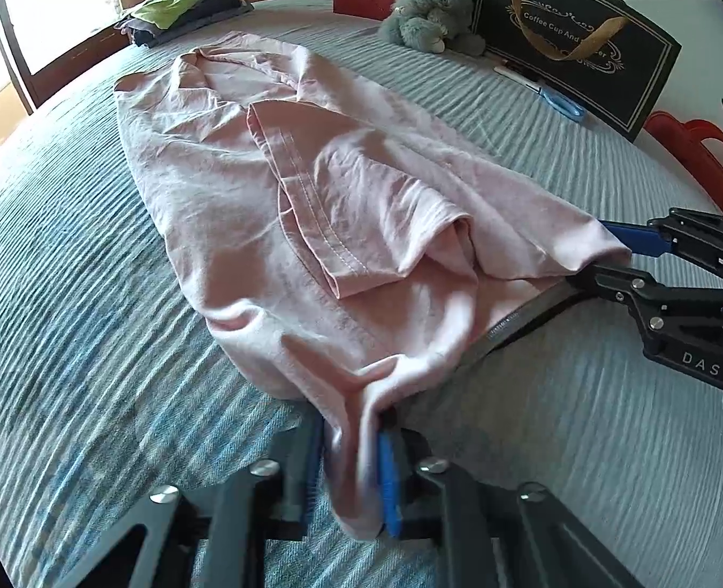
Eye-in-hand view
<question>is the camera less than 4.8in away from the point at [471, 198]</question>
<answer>No</answer>
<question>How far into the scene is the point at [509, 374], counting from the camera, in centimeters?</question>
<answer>~13.5cm</answer>
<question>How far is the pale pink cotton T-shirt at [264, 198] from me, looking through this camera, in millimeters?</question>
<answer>~167mm</answer>
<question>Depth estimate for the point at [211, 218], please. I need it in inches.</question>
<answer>~6.2in</answer>
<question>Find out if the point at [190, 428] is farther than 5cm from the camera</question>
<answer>Yes</answer>
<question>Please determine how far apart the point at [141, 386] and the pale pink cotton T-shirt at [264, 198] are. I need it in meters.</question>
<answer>~0.114m</answer>
